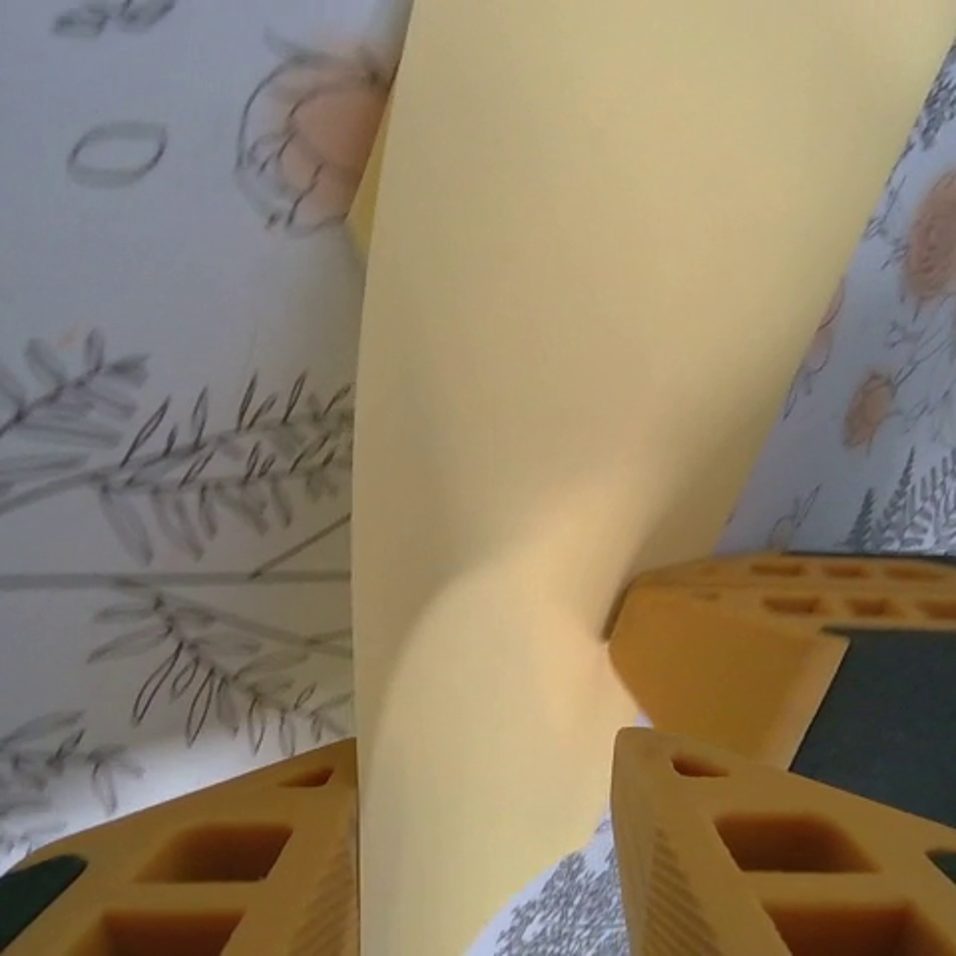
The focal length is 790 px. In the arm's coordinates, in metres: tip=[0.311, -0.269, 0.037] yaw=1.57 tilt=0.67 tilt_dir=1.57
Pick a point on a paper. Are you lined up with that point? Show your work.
Paper: pixel (614, 299)
Going straight down, the gripper lands at: (397, 672)
Error right in the image: about 0.042 m
Error up in the image: about 0.046 m
Image right, in the arm's axes = (cos(yaw), sin(yaw)) = (cos(1.57), sin(1.57)) = (0.001, 1.000)
Image up, in the arm's axes = (-sin(yaw), cos(yaw)) = (-1.000, 0.001)
Move = error right * image right + error up * image up = 0.042 * (0.001, 1.000) + 0.046 * (-1.000, 0.001) = (-0.046, 0.042) m
Goal = tip + move = (0.311, -0.269) + (-0.046, 0.042) = (0.265, -0.227) m
Length of the move = sqrt((-0.046)^2 + 0.042^2) = 0.062 m
Lined up (within 0.02 m)? 0.062 >= 0.02, so no
